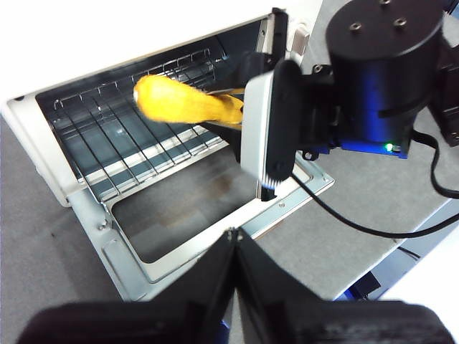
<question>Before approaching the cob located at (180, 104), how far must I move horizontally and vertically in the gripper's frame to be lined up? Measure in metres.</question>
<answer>Shift 0.038 metres to the left and 0.037 metres up.</answer>
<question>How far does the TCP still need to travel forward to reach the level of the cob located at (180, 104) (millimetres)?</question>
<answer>About 118 millimetres, forward only.</answer>
